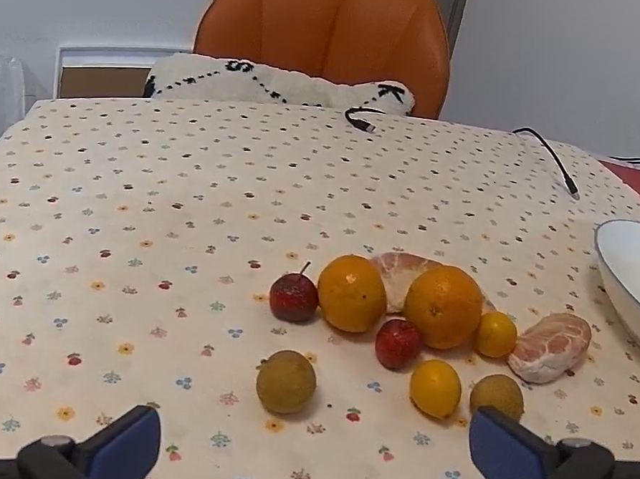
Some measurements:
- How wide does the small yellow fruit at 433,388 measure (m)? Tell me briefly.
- Roughly 0.024 meters.
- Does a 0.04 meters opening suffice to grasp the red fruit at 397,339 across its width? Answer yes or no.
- yes
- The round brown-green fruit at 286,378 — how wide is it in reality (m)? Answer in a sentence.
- I'd put it at 0.025 meters.
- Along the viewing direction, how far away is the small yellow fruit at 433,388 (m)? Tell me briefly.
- Depth: 0.235 meters.
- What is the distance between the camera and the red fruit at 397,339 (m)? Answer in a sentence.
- I'd say 0.257 meters.
